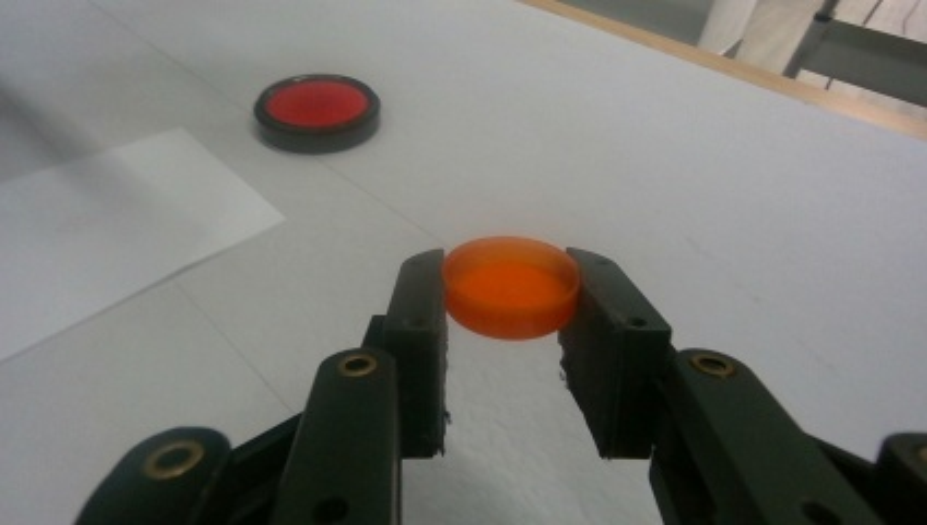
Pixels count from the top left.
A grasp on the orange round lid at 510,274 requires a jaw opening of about 2.2 cm.
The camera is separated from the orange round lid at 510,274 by 8.5 cm.
